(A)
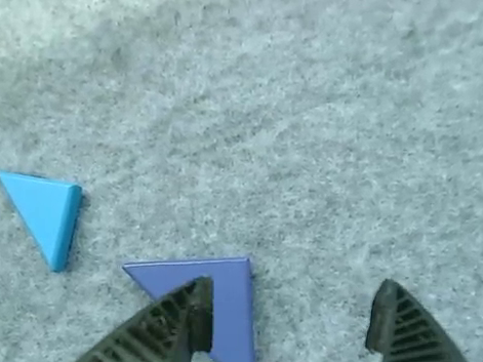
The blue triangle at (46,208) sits 177 millimeters from the camera.
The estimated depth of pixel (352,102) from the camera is 183 millimeters.
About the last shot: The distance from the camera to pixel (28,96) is 200 millimeters.
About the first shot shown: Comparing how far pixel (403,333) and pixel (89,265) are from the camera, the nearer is pixel (403,333).
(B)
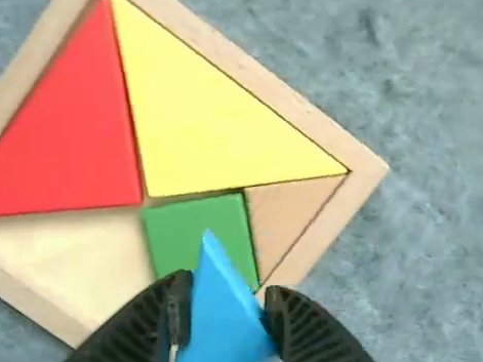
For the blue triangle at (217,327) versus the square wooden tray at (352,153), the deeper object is the square wooden tray.
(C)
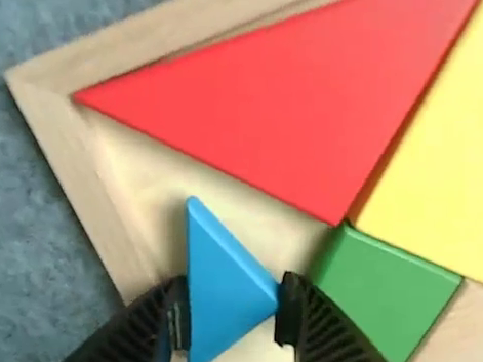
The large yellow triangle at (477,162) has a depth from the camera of 108 millimeters.
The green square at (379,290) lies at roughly 118 millimeters from the camera.
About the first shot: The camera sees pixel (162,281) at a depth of 165 millimeters.
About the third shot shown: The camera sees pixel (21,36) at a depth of 107 millimeters.
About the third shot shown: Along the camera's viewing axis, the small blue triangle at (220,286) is 111 millimeters out.
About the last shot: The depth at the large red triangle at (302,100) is 103 millimeters.
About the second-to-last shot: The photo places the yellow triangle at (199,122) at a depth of 154 millimeters.
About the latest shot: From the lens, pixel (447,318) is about 122 millimeters away.
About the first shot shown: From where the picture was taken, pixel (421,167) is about 173 millimeters away.
